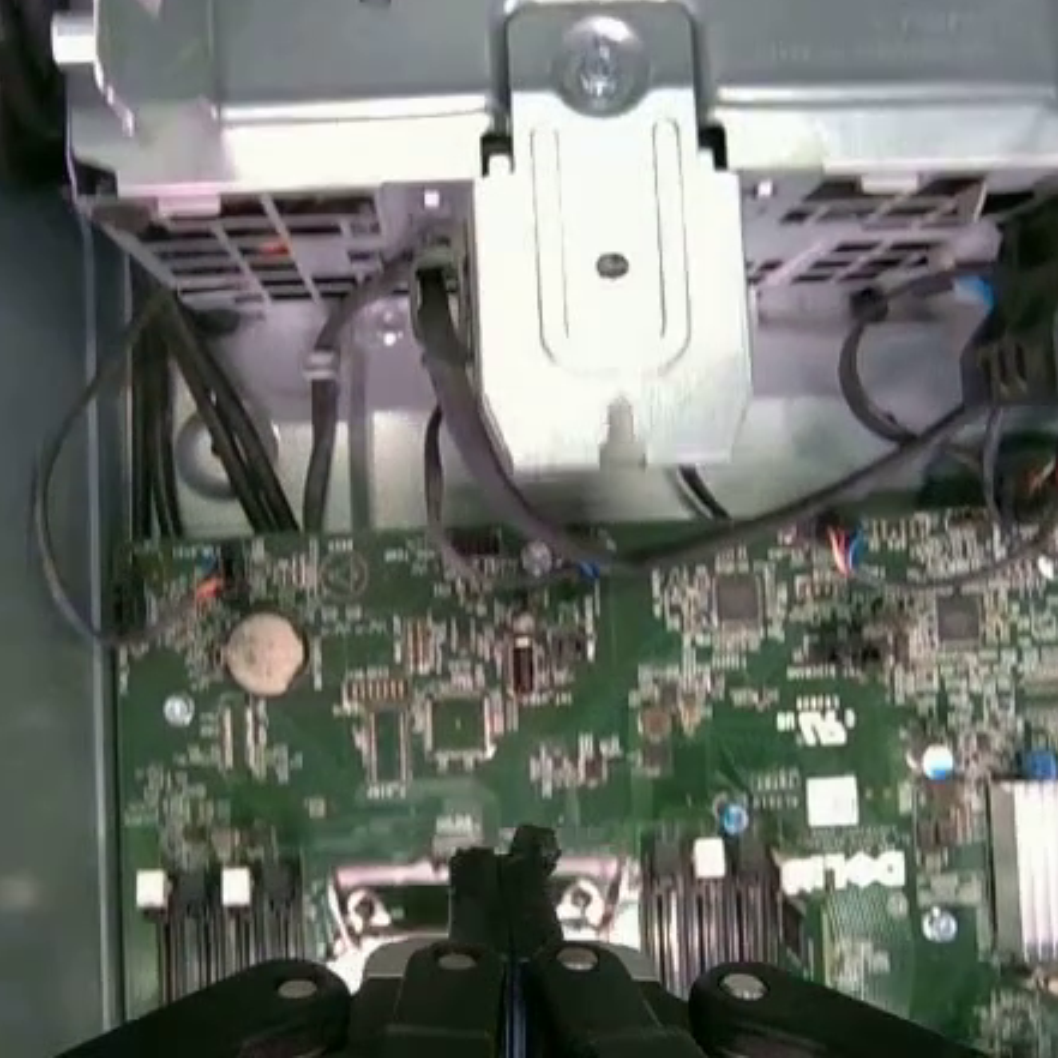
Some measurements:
[request] If a scanner bar swept this photo starting at its right side, which would it pass over later, the round coin battery near (x=265, y=653) or the metal drive bracket?
[reply] the round coin battery
[request] To widen the gap between the metal drive bracket and the round coin battery near (x=265, y=653) by nudging only the round coin battery near (x=265, y=653), which side of the round coin battery near (x=265, y=653) do you touch, left or right, in the camera's view?
[reply] right
[request] Calling sorted(objects, key=lambda o: o.y) on pixel coordinates with y pointing down, which is last, the metal drive bracket or the round coin battery near (x=265, y=653)?
[reply] the round coin battery
[request] Going from the top of the image toward the bottom, which do you get to later: the round coin battery near (x=265, y=653) or the metal drive bracket?
[reply] the round coin battery
